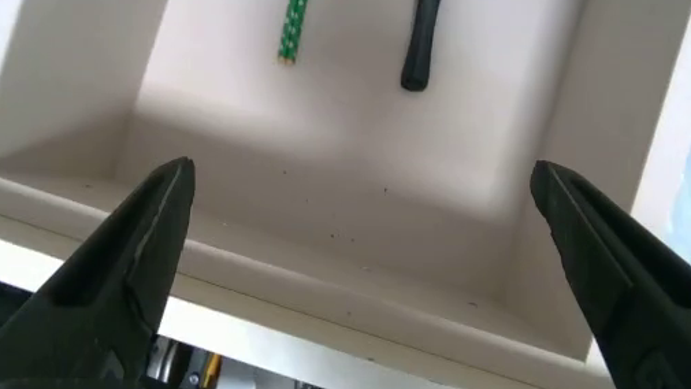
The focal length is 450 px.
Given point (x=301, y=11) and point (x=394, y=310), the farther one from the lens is point (x=301, y=11).
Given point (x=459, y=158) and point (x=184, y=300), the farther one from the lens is point (x=459, y=158).
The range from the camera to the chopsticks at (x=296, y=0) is 358 mm.
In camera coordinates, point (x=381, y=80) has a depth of 365 mm.
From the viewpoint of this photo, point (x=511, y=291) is 341 mm away.
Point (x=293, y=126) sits 367 mm from the camera.
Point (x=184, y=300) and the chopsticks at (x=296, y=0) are 259 mm apart.
